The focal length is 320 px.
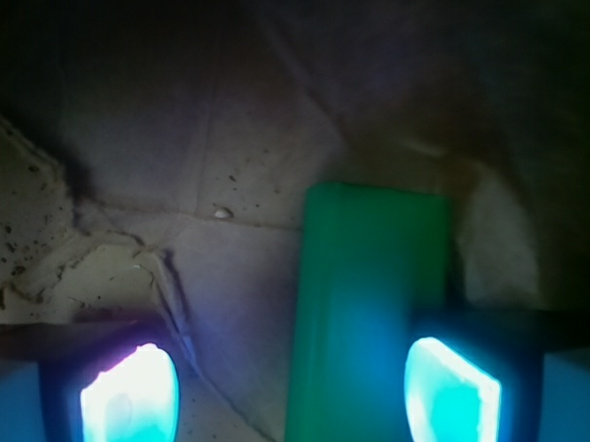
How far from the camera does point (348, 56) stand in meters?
0.098

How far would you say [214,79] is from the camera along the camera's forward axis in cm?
9.4

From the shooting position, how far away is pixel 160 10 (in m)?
0.091

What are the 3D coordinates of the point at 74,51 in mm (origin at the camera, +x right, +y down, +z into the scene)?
(-63, -49, 86)

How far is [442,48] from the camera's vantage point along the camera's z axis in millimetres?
102

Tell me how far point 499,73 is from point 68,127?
0.436 feet

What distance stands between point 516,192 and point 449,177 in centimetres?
2.5

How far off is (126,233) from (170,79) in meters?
0.046

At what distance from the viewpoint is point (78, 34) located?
0.283 ft

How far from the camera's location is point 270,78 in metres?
0.096

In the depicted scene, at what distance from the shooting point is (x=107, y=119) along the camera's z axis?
0.286 feet

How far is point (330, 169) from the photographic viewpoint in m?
0.099

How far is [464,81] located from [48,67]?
125 millimetres

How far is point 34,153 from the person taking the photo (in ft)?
0.266

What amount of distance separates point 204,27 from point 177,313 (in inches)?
3.29

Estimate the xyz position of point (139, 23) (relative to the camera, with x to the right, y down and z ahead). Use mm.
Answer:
(-45, -58, 90)

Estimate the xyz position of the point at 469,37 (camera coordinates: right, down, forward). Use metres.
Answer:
(0.057, -0.059, 0.102)
